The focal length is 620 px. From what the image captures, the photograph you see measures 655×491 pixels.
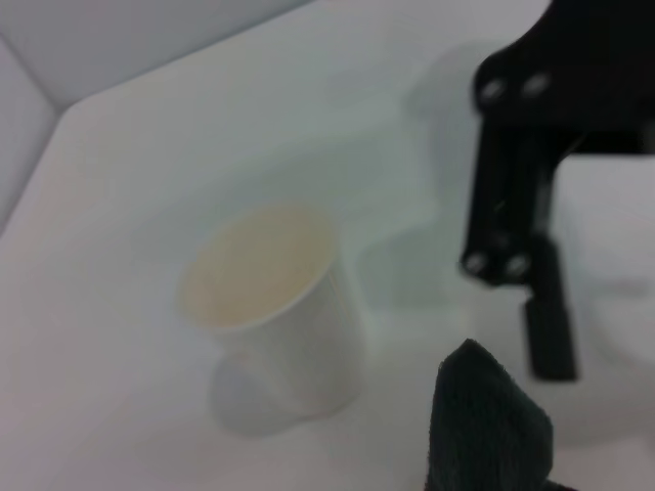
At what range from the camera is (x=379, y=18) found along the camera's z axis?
1.826 ft

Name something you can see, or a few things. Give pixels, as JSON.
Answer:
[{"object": "rag", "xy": [486, 431]}, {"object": "black linkage", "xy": [512, 205]}]

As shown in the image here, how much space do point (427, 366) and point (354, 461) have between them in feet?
0.179

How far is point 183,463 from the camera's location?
0.994ft

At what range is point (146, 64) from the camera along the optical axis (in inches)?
26.16

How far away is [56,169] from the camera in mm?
587

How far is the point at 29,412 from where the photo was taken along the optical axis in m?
0.367

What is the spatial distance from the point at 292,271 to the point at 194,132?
11.57 inches

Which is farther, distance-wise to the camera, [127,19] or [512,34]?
[127,19]

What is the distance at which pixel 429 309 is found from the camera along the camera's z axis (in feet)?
1.027

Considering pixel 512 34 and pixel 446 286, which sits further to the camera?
pixel 512 34

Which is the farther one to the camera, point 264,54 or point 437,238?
point 264,54

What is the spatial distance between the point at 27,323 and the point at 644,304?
0.377 m

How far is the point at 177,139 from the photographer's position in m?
0.540

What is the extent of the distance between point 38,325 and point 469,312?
11.41 inches

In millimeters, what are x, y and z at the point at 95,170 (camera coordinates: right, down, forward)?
(-199, -69, 556)

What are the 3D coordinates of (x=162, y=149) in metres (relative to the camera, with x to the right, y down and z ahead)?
(-0.136, -0.085, 0.538)

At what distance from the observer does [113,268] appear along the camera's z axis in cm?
44.0
